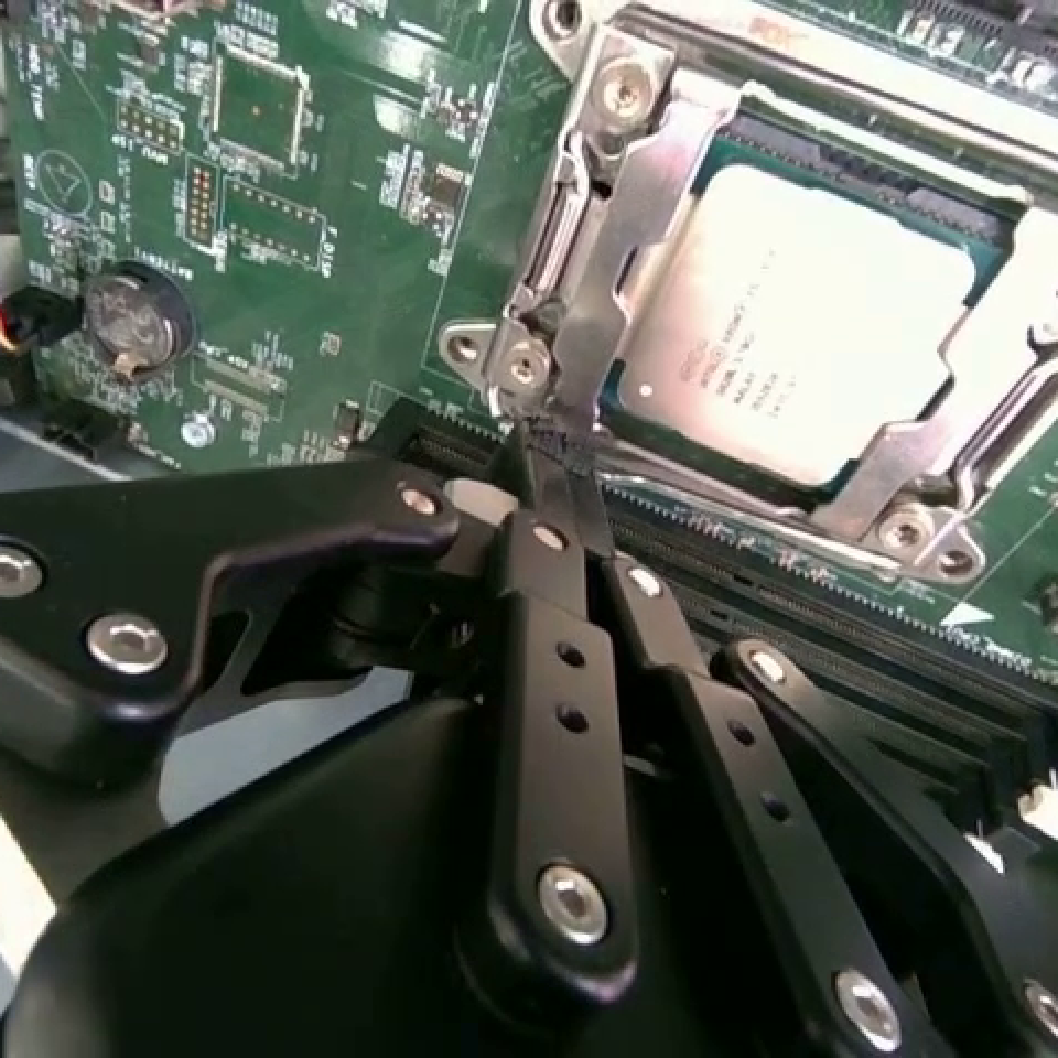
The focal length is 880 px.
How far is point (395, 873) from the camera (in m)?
0.069
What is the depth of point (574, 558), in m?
0.122
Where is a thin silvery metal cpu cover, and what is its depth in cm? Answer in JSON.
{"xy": [638, 186], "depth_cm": 12.5}
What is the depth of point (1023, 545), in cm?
14.6
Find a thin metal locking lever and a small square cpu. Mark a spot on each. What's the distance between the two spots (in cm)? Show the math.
Thin metal locking lever: at (497, 400), depth ≈ 16.5 cm
Small square cpu: at (810, 333), depth ≈ 12.8 cm
Offset across the image ≈ 4.6 cm
Depth offset = 16.5 - 12.8 = 3.7 cm
Straight-line distance = sqrt(offset across the image^2 + depth offset^2) = sqrt(4.6^2 + 3.7^2) = 5.9 cm
